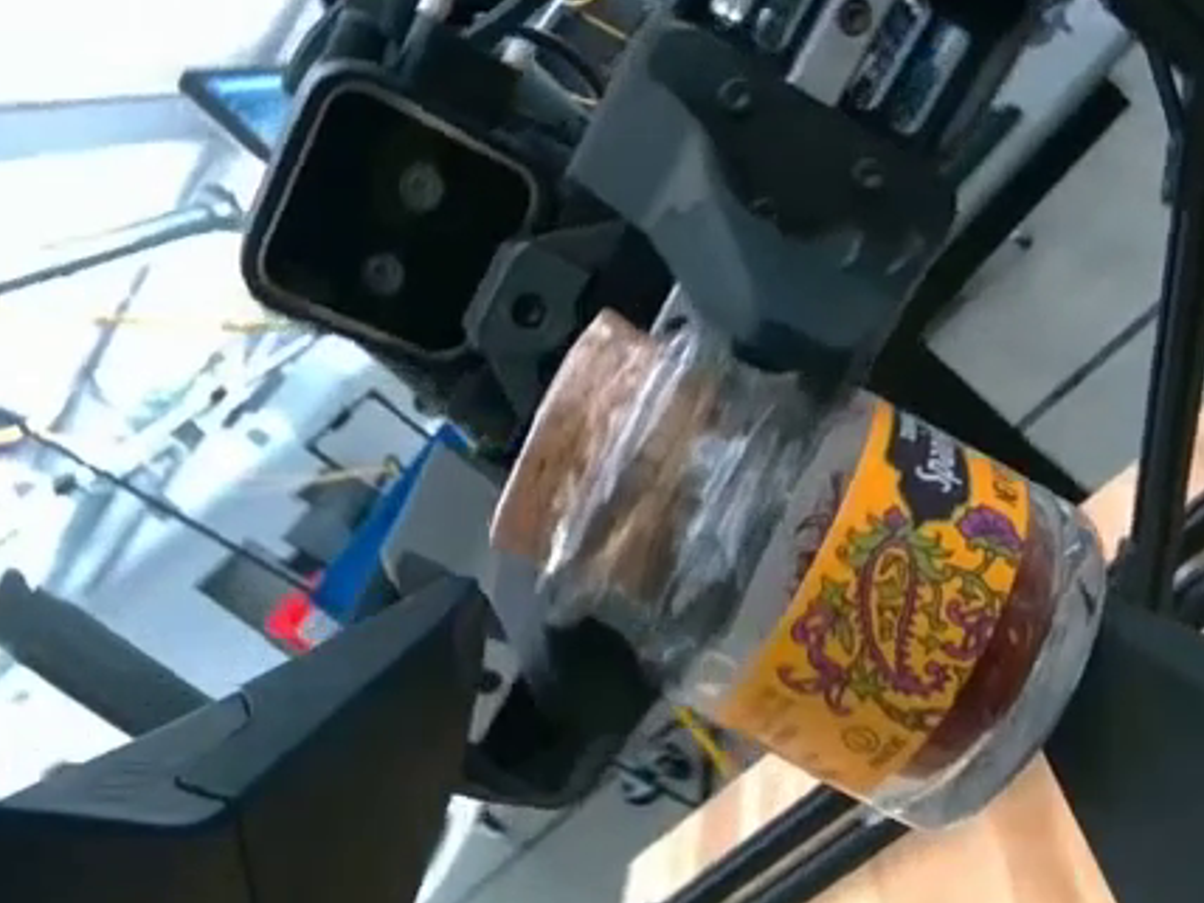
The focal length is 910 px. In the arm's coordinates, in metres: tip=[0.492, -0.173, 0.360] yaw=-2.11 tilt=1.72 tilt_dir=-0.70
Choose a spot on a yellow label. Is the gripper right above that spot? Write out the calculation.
Yellow label: at (881, 631)
Spot straight below the gripper: (760, 614)
Offset right in the image ≈ 0.011 m
Offset up in the image ≈ -0.022 m
Image right, in the arm's axes = (cos(yaw), sin(yaw)) = (cos(-2.11), sin(-2.11)) = (-0.513, -0.858)
Image up, in the arm's axes = (-sin(yaw), cos(yaw)) = (0.858, -0.513)
Move = offset right * image right + offset up * image up = 0.011 * (-0.513, -0.858) + (-0.022) * (0.858, -0.513) = (-0.025, 0.002) m
Target = tip + move = (0.492, -0.173) + (-0.025, 0.002) = (0.467, -0.171) m
Length of the move = sqrt((-0.025)^2 + 0.002^2) = 0.025 m
Lined up (within 0.02 m)? 0.025 >= 0.02, so no
